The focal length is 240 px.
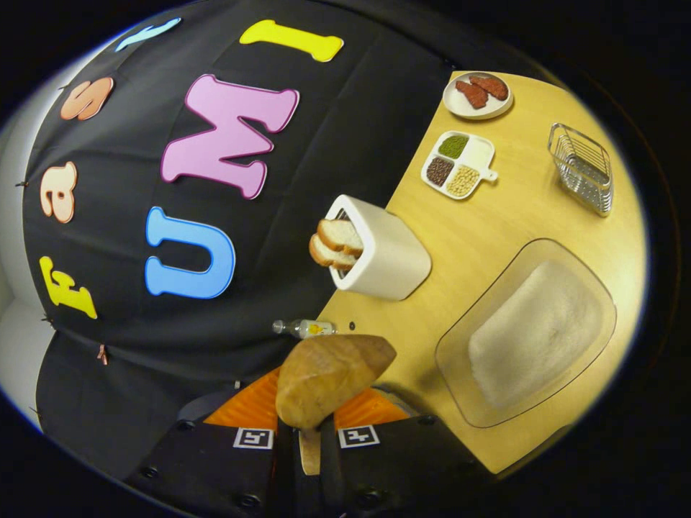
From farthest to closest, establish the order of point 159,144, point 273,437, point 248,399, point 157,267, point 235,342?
point 235,342 > point 157,267 > point 159,144 > point 248,399 > point 273,437

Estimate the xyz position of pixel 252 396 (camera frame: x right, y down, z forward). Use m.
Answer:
(-0.042, 0.077, 0.088)

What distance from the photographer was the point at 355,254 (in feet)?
1.28

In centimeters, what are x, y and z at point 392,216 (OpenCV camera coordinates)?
(10.9, -10.8, 50.9)

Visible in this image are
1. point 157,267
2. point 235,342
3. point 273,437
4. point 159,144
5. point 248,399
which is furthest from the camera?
point 235,342

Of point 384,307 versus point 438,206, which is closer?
point 438,206

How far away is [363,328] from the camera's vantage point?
58.8cm

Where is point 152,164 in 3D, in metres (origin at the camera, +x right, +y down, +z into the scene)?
(-0.492, -0.299, 0.400)

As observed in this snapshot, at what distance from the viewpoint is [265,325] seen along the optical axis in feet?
2.56

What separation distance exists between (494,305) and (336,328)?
505 mm

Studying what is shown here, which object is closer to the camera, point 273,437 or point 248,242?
point 273,437

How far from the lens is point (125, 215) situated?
16.68 inches

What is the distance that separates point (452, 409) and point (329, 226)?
0.44 m

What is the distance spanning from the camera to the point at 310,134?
0.51m

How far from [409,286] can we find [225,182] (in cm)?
51.4

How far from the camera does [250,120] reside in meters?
0.44

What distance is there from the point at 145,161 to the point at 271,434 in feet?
2.31

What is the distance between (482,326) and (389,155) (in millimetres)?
547

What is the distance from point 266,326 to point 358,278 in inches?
22.27

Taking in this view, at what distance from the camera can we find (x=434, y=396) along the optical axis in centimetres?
33.6

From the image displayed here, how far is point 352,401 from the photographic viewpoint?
9.2 centimetres

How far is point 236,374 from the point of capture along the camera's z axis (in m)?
0.81

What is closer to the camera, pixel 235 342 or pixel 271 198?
pixel 271 198
